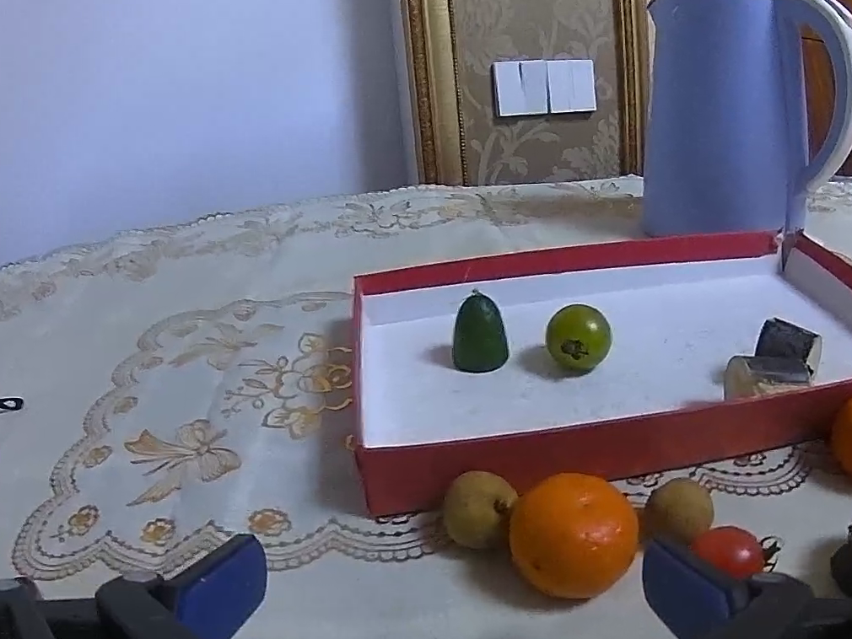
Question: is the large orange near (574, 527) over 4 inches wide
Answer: nope

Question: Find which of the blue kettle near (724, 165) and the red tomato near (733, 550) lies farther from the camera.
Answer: blue kettle

